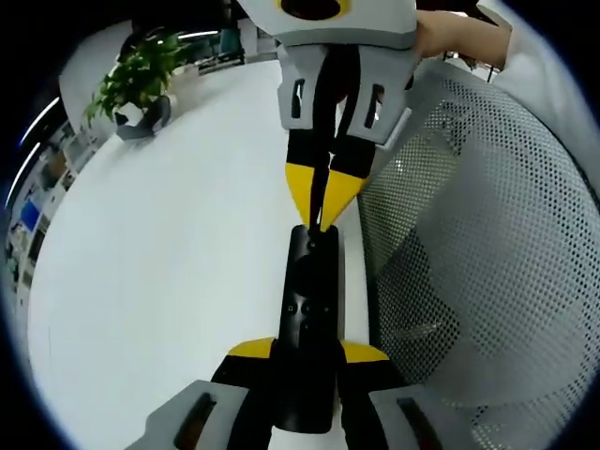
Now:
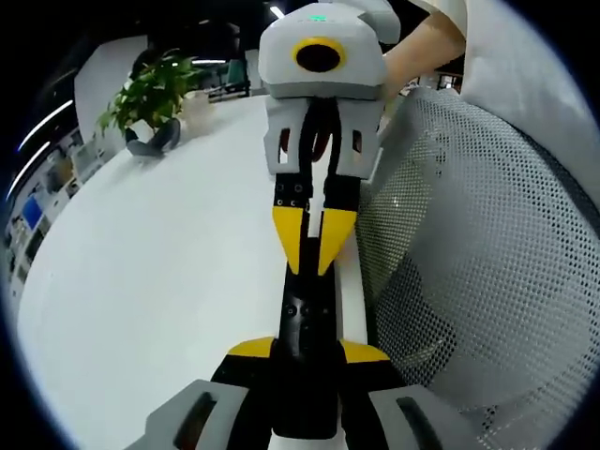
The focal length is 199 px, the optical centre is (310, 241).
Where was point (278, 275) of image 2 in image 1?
[277, 262]
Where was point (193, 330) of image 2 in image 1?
[194, 325]
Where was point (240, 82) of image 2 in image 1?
[233, 50]
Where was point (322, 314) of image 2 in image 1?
[323, 313]
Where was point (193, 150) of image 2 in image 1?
[185, 126]
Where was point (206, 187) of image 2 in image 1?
[199, 165]
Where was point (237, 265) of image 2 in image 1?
[234, 253]
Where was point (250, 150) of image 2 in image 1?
[245, 121]
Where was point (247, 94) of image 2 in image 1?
[241, 61]
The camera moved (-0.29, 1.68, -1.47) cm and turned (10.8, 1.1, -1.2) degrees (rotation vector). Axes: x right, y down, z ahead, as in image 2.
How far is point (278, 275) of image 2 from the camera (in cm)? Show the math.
Same point in image 1: (277, 262)
Lens distortion: small
Without the rotation = (277, 262) rotated by (-10.8, -1.1, 1.2) degrees = (271, 301)
Parallax in y = 301 - 275 = 26 px
Pixels from centre = 301 - 241 = 60 px
Depth = (focal length * move down - pixels from centre * move ahead) / parallax = (199 * 1.68 - 60 * (-1.47)) / 26 = (334.32 - (-88.2)) / 26 = 422.52 / 26 = 16.3 cm
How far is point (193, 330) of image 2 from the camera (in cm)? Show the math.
Same point in image 1: (194, 325)
Lens distortion: too large to triangulate
Depth ~ 12.5 cm
